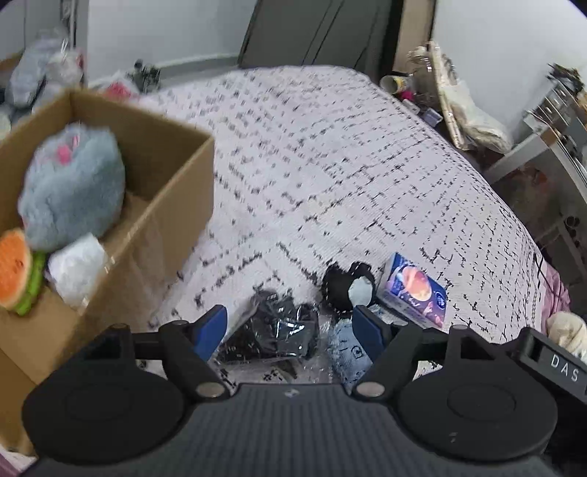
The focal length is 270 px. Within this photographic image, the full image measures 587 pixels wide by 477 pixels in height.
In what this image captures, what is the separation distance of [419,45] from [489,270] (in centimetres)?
84.3

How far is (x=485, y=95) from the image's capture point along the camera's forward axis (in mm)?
707

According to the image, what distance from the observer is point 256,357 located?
157 mm

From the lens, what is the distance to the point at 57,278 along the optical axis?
0.126m

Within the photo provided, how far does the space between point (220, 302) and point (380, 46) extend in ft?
2.616

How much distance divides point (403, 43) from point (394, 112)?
1.150ft

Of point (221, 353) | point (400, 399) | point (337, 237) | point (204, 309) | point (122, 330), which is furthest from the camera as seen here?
point (337, 237)

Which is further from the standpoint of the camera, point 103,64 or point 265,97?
point 103,64

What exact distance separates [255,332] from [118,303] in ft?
0.285

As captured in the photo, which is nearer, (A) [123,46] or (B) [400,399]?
(B) [400,399]

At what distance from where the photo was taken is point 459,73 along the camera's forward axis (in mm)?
737

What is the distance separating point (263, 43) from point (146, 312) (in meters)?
1.581

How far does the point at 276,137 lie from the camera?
1.045 feet

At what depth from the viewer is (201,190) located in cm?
16.4

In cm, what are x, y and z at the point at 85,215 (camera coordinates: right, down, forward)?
(-13.9, -1.9, 14.5)

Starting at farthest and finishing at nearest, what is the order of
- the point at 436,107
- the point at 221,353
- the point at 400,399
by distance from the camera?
the point at 436,107 > the point at 221,353 > the point at 400,399

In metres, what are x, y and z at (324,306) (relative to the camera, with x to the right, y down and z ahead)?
(0.026, 0.048, 0.208)

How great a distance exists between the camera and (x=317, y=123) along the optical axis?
0.363 m

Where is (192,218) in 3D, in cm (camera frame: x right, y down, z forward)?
(-6.4, -1.7, 16.8)

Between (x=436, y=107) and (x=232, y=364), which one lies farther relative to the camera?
(x=436, y=107)

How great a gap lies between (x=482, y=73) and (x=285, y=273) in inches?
41.91

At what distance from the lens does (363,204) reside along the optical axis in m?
0.295

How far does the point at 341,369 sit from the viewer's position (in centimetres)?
16.7
